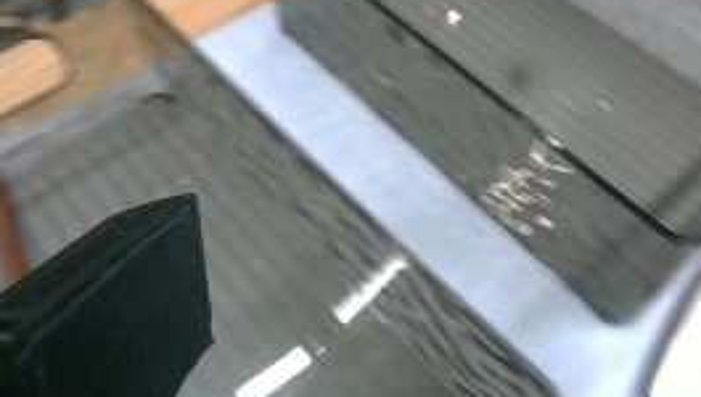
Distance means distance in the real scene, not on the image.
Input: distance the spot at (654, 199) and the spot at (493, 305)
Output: ~98 millimetres
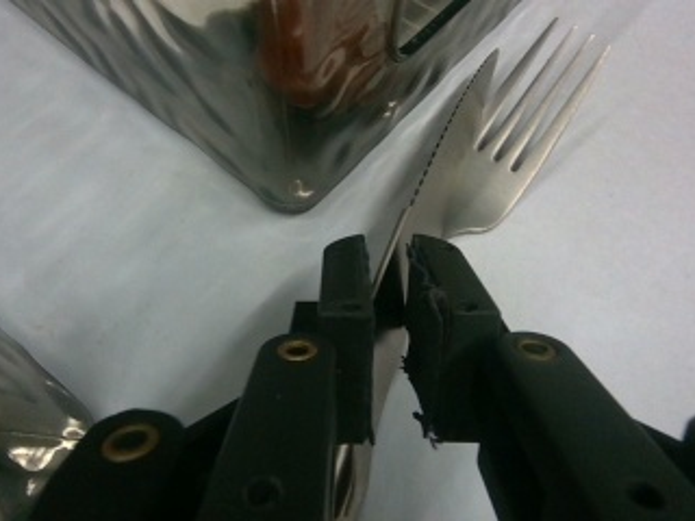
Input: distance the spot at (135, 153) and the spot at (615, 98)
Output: ~151 millimetres
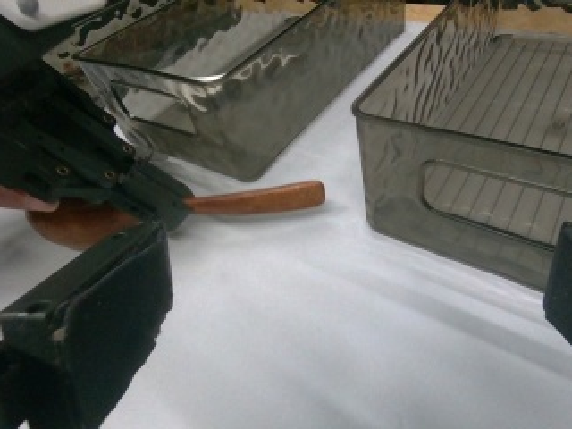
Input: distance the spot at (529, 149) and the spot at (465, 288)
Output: ~79 millimetres
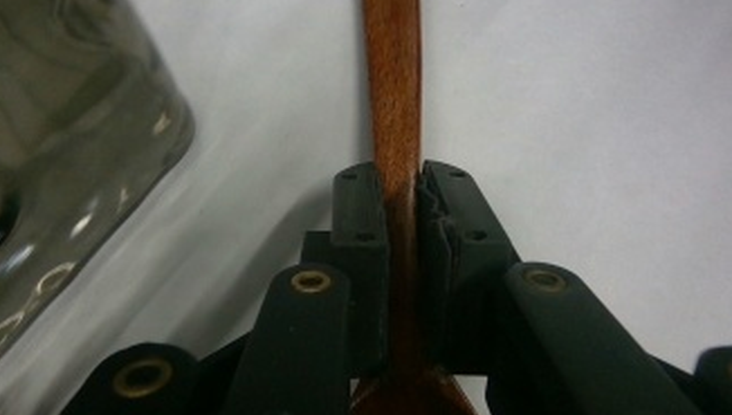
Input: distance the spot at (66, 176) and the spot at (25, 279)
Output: ~23 millimetres
